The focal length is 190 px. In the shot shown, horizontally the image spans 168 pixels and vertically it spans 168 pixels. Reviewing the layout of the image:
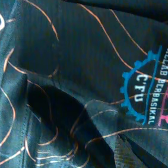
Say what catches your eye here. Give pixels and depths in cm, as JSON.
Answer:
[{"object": "shirt", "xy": [63, 63], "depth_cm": 10.9}]

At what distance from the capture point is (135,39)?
0.349ft

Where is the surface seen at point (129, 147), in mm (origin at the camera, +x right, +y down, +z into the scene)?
(18, 26, 83)

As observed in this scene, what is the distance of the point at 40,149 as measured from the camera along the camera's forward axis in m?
0.12

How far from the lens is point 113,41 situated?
0.350 feet

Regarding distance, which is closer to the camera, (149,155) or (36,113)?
(149,155)

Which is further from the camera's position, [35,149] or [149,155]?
[35,149]

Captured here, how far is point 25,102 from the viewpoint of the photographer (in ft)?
0.38

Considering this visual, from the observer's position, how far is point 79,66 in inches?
4.33

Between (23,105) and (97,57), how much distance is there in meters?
0.05

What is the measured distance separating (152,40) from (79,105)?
0.06 m

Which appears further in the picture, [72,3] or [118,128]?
[118,128]

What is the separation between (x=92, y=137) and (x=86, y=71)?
0.04m

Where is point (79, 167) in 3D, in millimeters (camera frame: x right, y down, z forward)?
(-3, 54, 126)

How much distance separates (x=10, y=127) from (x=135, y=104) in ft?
0.25

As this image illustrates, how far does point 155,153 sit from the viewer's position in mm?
130

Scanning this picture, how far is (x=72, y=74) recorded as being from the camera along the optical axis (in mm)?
111

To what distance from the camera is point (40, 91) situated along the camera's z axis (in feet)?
0.38
